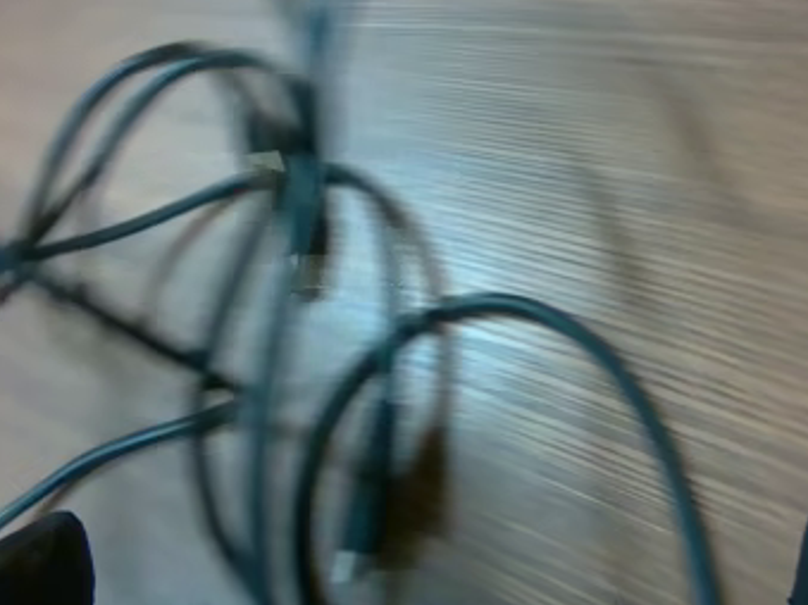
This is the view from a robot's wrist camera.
Check the distance from my fingertips to the small plug at (363, 532). Reply in plain English.
Estimated at 145mm.

